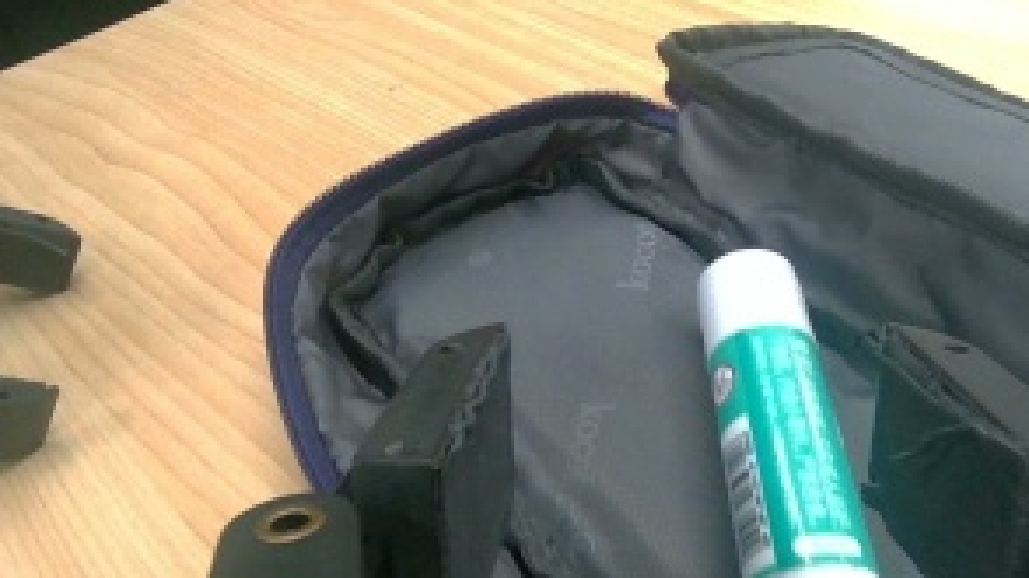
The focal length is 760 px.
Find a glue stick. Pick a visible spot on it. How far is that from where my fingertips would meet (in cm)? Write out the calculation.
Where the fingertips would meet: at (688, 383), depth: about 11.2 cm
Glue stick: at (782, 481), depth: about 14.5 cm
Forward = object depth - fingertip depth = 14.5 - 11.2 = 3.3 cm
Right of the fingertips: about 2.0 cm
Down from the fingertips: about 2.1 cm
Total distance = sqrt(forward^2 + right^2 + down^2) = sqrt(3.3^2 + 2.0^2 + 2.1^2) = 4.4 cm
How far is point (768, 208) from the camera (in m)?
0.216
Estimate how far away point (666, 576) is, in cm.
15.6
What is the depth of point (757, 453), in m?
0.151
